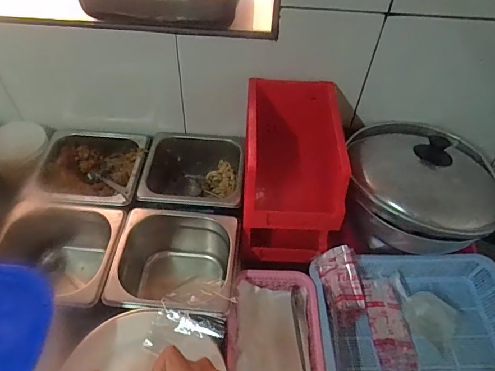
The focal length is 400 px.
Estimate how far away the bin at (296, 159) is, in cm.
62.6
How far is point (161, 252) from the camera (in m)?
0.550
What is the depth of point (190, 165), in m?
0.671
